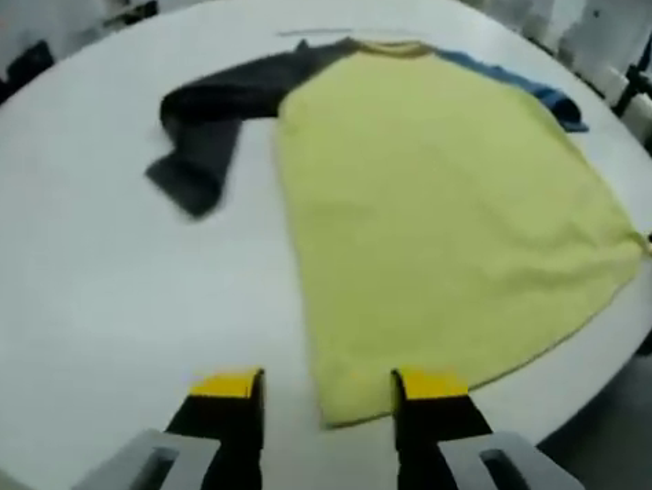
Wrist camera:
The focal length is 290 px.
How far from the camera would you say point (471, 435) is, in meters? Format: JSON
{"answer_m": 0.061}

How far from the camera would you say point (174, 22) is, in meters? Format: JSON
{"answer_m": 0.538}

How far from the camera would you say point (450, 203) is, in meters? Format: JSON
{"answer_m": 0.197}

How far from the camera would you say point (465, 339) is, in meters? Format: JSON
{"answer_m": 0.147}

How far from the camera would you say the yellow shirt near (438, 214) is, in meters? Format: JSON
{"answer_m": 0.192}

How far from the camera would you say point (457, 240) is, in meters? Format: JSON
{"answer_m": 0.181}

